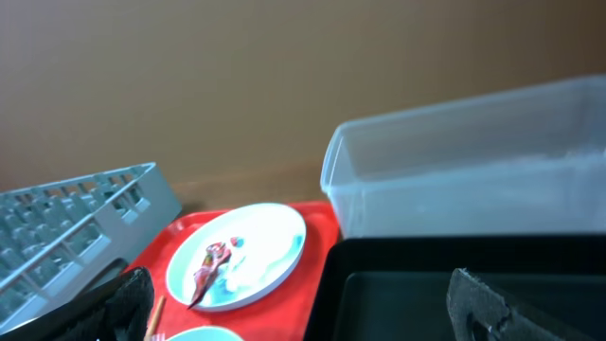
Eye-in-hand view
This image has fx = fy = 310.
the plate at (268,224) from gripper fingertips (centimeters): 35.3
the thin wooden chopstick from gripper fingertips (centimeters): 34.1
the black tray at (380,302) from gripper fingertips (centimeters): 22.8
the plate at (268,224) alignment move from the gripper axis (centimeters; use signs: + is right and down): -4.8, 18.3
